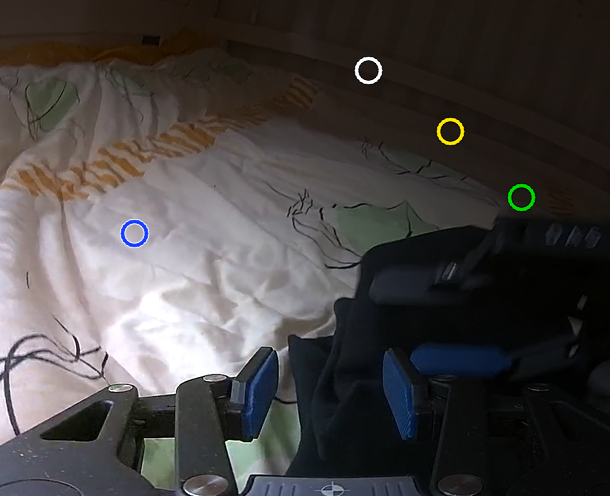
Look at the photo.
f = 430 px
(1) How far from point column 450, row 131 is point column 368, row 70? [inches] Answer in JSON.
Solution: {"estimate_in": 13}
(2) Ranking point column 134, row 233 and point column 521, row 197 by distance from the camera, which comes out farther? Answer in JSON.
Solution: {"estimate": "point column 521, row 197"}
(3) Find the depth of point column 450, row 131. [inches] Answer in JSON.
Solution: {"estimate_in": 51}
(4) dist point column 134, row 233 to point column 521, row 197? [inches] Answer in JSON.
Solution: {"estimate_in": 38}
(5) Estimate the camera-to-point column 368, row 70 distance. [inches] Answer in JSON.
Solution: {"estimate_in": 52}
